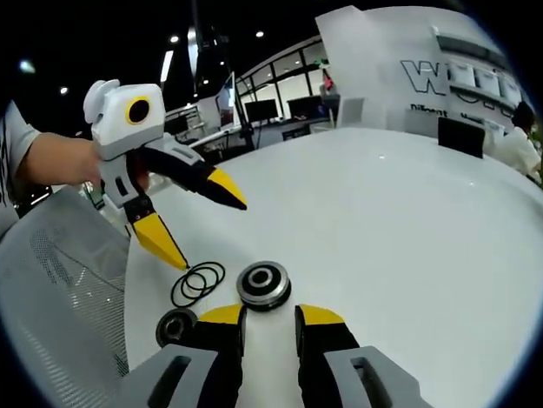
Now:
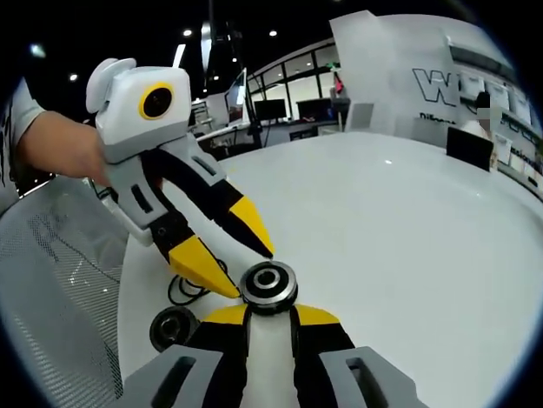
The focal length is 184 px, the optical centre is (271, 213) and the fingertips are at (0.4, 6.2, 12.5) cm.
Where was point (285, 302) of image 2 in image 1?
[279, 299]
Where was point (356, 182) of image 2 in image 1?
[348, 178]
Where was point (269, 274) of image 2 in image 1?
[263, 273]
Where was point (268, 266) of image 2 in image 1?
[261, 266]
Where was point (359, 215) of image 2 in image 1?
[351, 211]
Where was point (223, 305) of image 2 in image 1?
[220, 305]
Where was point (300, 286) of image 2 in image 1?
[295, 284]
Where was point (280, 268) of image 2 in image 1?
[272, 267]
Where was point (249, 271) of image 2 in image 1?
[245, 272]
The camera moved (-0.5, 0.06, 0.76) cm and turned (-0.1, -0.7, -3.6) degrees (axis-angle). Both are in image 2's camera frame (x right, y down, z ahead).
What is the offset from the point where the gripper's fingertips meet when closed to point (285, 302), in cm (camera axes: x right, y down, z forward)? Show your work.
In image 1: (279, 299)
Lens distortion: small
Without the rotation = (279, 299) rotated by (0.1, 0.7, 3.6) degrees = (276, 299)
Shift in x = 276 - 285 = -9 px, too small to triangulate
Estimated depth ≈ 11.6 cm
Right of the camera ≈ 1.0 cm
Down from the camera ≈ 6.1 cm
From the fingertips = (right, down, depth) - fingertips = (1.0, 6.1, 11.6) - (0.4, 6.2, 12.5) = (0.6, -0.1, -0.9) cm
Between the fingers? yes
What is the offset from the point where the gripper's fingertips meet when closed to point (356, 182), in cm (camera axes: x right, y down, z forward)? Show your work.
In image 1: (348, 178)
Lens distortion: small
Without the rotation = (348, 178) rotated by (0.1, 0.7, 3.6) degrees = (353, 182)
Shift in x = 353 - 356 = -3 px, too small to triangulate
Estimated depth ≈ 30.6 cm
Right of the camera ≈ 15.6 cm
Down from the camera ≈ -5.7 cm
From the fingertips = (right, down, depth) - fingertips = (15.6, -5.7, 30.6) - (0.4, 6.2, 12.5) = (15.2, -11.9, 18.1) cm
Between the fingers? no
